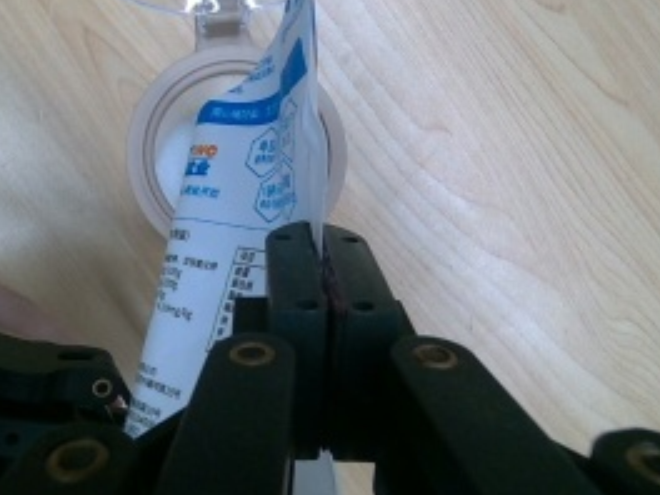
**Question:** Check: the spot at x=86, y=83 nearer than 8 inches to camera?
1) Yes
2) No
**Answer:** 2)

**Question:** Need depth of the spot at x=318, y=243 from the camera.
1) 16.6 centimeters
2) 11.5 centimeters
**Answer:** 2)

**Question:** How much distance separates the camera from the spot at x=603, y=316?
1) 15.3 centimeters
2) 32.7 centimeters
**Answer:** 2)

